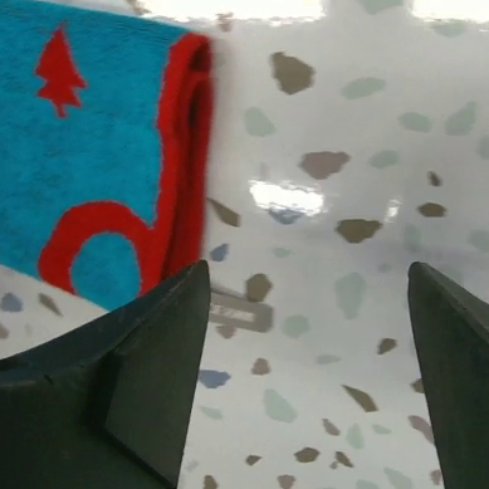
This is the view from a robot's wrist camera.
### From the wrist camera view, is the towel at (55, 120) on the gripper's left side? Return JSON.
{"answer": true}

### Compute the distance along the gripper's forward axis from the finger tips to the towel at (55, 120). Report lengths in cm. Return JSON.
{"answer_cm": 9.6}

